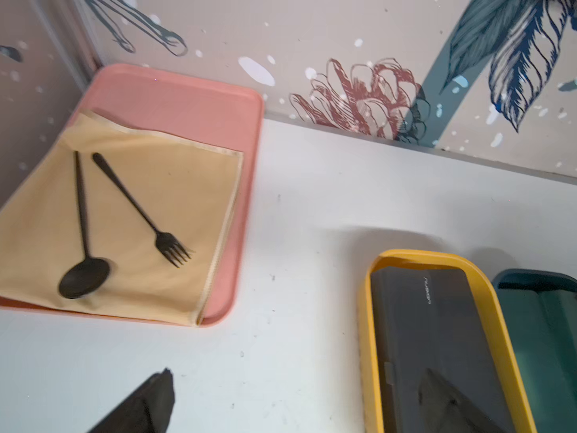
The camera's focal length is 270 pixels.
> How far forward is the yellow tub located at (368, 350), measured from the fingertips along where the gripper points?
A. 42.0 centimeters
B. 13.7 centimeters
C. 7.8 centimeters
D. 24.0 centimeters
B.
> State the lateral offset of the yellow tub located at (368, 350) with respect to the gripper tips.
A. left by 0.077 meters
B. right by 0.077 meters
B.
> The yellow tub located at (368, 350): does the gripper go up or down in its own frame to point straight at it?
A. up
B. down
B.
